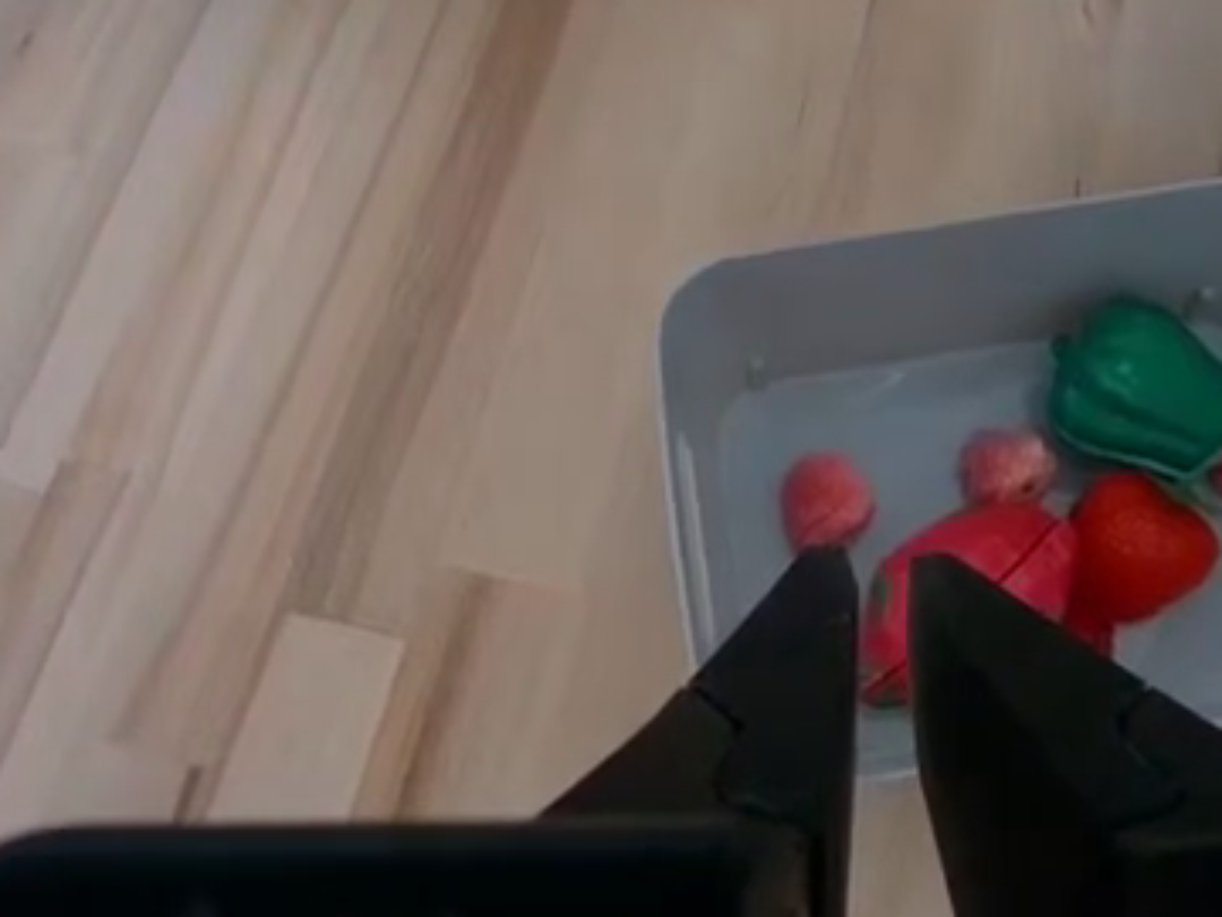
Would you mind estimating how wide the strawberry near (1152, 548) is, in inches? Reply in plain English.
Something like 1.6 inches.
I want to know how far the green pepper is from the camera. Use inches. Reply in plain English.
Maybe 12.5 inches.
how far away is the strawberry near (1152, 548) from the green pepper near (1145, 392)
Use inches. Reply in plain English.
Around 1.8 inches.
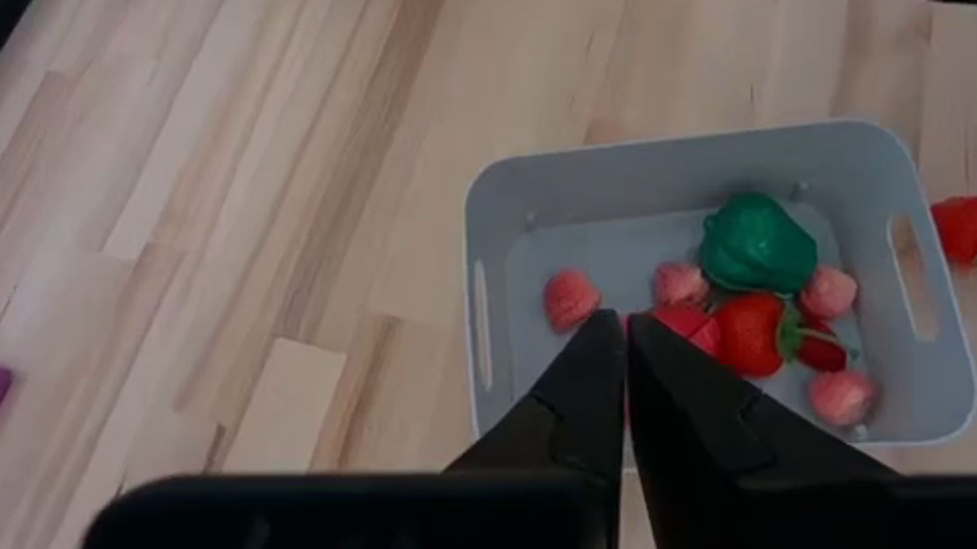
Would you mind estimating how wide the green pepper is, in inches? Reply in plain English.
Something like 2.1 inches.
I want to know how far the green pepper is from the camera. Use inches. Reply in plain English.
Maybe 12.1 inches.
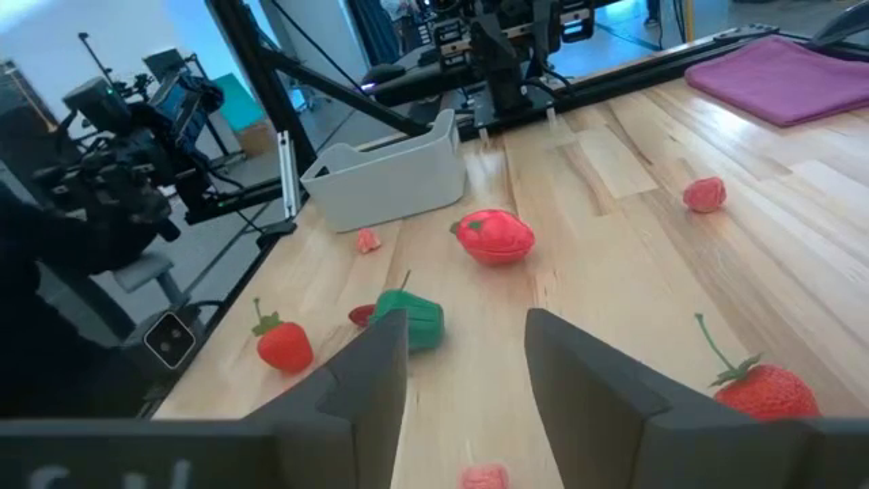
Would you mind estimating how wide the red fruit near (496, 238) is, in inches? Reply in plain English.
Something like 2.0 inches.
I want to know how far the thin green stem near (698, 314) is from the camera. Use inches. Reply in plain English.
Maybe 10.9 inches.
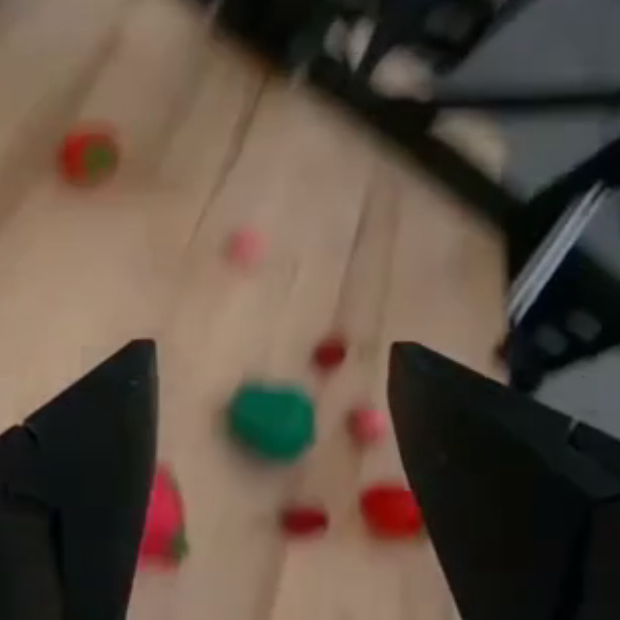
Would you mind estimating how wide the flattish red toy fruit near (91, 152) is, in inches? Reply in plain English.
Something like 1.6 inches.
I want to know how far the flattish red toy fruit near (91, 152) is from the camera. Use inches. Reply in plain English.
Maybe 17.9 inches.
